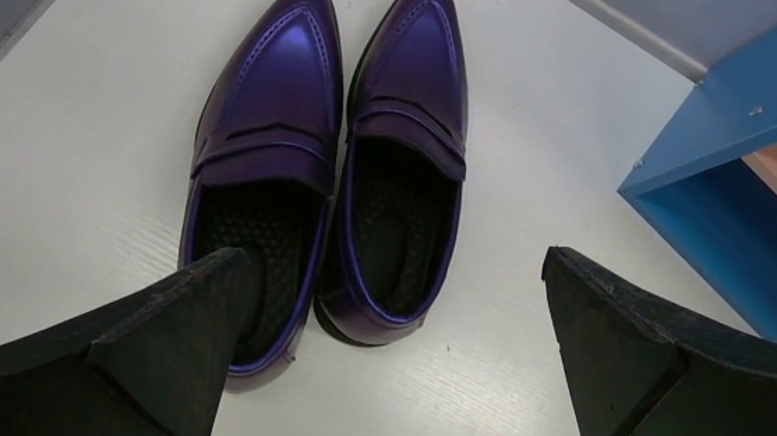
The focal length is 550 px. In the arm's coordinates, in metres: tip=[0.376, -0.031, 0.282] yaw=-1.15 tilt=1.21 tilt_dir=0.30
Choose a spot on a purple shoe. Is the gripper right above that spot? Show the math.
Purple shoe: pixel (262, 180)
Spot straight below the gripper: (311, 319)
Gap right in the image ≈ -0.035 m
Gap up in the image ≈ 0.078 m
Image right, in the arm's axes = (cos(yaw), sin(yaw)) = (cos(-1.15), sin(-1.15)) = (0.408, -0.913)
Image up, in the arm's axes = (-sin(yaw), cos(yaw)) = (0.913, 0.408)
Move = gap right · image right + gap up · image up = -0.035 · (0.408, -0.913) + 0.078 · (0.913, 0.408) = (0.057, 0.064) m
New position = tip + move = (0.376, -0.031) + (0.057, 0.064) = (0.433, 0.033) m
Length of the move = √(0.057² + 0.064²) = 0.086 m
Lined up (within 0.02 m)? 0.086 ≥ 0.02, so no
